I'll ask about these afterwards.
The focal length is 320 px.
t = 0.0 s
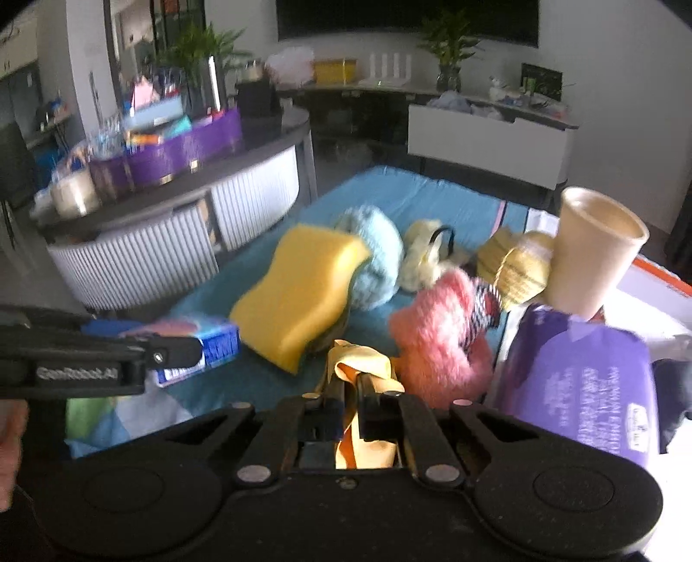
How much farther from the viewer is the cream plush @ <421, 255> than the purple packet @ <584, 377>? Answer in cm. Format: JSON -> {"value_cm": 12.4}
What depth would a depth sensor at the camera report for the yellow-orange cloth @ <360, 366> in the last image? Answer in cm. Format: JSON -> {"value_cm": 12.7}
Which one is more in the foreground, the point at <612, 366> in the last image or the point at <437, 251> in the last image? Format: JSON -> {"value": "point at <612, 366> in the last image"}
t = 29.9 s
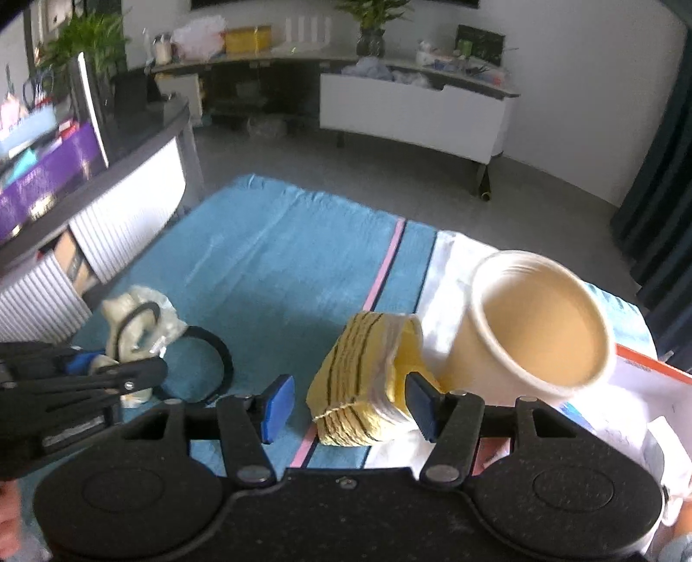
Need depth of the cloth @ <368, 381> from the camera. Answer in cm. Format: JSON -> {"value_cm": 15.6}
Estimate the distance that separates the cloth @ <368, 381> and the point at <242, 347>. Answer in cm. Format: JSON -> {"value_cm": 11.0}
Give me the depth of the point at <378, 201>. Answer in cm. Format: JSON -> {"value_cm": 101.2}
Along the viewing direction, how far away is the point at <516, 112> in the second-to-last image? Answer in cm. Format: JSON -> {"value_cm": 84.8}
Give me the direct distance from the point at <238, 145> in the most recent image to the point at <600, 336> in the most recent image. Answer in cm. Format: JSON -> {"value_cm": 145.9}
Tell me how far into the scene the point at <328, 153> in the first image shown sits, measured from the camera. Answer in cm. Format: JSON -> {"value_cm": 155.2}
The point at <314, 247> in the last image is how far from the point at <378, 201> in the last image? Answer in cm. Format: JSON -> {"value_cm": 78.2}
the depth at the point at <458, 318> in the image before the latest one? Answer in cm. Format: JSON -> {"value_cm": 16.0}
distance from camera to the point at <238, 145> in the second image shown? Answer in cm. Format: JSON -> {"value_cm": 124.1}
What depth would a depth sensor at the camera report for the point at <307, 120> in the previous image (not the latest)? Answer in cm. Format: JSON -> {"value_cm": 60.4}
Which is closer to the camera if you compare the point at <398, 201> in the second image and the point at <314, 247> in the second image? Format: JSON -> {"value": "point at <314, 247> in the second image"}
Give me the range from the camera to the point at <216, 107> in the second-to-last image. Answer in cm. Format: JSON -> {"value_cm": 60.9}
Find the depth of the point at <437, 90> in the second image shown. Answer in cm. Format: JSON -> {"value_cm": 75.9}
